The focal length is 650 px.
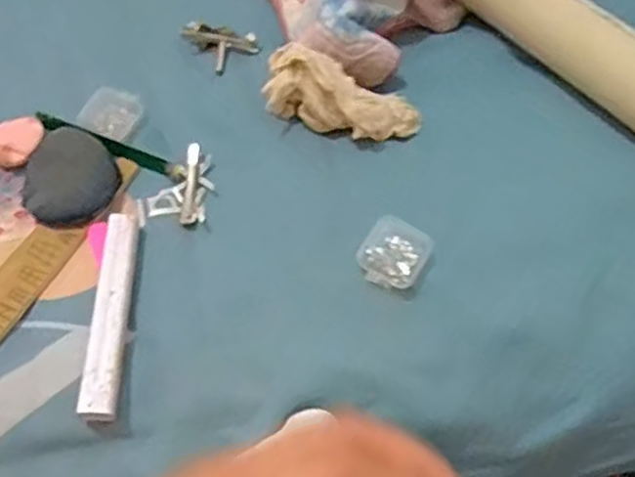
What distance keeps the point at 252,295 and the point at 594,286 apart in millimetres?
195

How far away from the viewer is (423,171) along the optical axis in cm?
40.0

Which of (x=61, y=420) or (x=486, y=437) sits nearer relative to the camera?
(x=61, y=420)

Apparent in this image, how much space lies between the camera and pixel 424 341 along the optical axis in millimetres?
359

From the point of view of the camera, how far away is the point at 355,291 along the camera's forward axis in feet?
1.198

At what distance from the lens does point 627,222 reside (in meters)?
0.386

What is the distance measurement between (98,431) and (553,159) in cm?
30.5

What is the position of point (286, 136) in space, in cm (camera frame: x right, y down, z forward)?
(-2.0, -6.6, 42.0)

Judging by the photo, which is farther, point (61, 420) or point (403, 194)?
point (403, 194)

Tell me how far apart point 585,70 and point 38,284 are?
0.361 meters

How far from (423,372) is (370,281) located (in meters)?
0.057

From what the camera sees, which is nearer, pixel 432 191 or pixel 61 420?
pixel 61 420

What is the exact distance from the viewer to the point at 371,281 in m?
0.366

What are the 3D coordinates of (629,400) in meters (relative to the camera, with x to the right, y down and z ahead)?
(0.182, 0.094, 0.381)

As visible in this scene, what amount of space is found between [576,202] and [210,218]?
0.717 feet

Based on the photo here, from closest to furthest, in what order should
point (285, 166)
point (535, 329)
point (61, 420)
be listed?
point (61, 420) → point (535, 329) → point (285, 166)

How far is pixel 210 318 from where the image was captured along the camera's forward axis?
0.359 metres

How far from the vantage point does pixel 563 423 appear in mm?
379

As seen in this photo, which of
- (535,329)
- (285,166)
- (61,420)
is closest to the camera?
(61,420)

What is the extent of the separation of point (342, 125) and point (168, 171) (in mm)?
112

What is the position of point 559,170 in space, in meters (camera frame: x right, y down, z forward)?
(0.148, -0.042, 0.401)

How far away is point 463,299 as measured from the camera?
0.365 meters

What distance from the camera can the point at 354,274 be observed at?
368 millimetres
